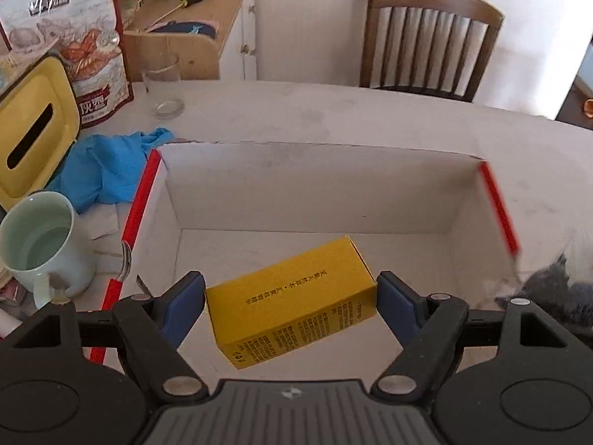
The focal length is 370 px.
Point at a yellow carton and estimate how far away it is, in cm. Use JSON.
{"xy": [294, 305], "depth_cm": 12.8}
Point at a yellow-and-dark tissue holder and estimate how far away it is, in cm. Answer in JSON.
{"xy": [1, 138], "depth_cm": 27.8}
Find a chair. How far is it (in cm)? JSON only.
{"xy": [429, 40], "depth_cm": 103.8}
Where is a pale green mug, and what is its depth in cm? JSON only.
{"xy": [42, 246], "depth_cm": 30.1}
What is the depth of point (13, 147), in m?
0.300
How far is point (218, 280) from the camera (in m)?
0.321
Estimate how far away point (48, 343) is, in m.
0.077
